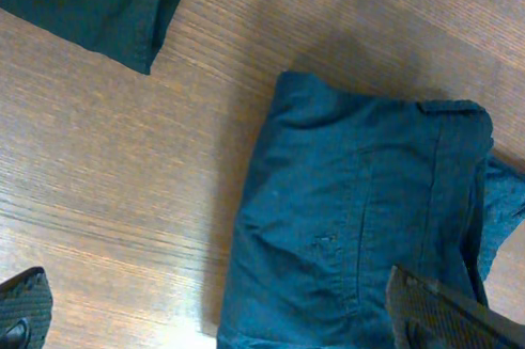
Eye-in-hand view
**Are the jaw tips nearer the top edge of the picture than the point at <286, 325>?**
Yes.

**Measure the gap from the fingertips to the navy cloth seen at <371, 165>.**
About 20.0 centimetres.

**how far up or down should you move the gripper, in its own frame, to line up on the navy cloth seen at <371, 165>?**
Down by 4.4 centimetres.

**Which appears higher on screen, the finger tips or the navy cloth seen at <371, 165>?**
The navy cloth seen at <371, 165>.

